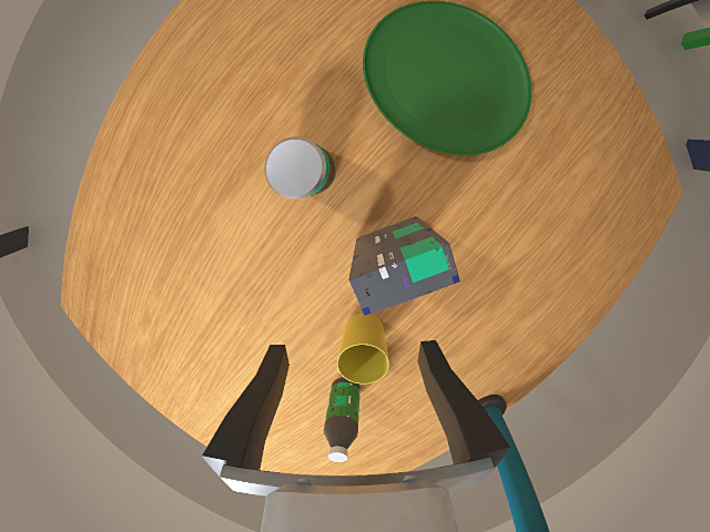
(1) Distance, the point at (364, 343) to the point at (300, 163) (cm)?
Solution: 25
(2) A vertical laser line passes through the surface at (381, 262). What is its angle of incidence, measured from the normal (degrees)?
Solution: 89
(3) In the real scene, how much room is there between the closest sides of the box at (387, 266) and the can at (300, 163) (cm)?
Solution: 9
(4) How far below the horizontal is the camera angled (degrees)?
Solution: 72
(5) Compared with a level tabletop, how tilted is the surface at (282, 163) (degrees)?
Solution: 0
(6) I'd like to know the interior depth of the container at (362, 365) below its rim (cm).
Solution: 10
